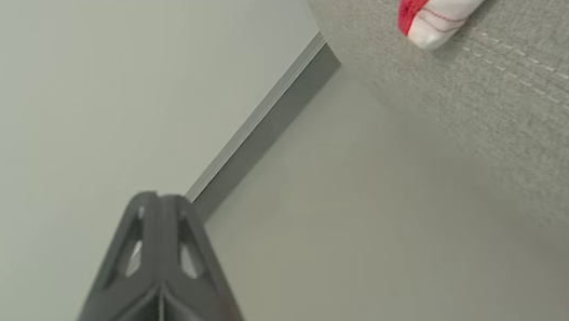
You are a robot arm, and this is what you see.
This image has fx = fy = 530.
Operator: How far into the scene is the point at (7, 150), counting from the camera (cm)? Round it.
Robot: 62 centimeters
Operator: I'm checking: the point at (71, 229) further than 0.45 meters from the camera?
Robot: Yes
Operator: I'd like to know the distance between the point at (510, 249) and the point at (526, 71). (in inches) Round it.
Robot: 14 inches
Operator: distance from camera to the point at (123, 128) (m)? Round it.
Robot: 0.68 meters
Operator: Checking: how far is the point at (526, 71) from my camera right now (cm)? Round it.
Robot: 22 centimeters
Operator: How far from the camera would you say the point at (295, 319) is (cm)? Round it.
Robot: 65 centimeters
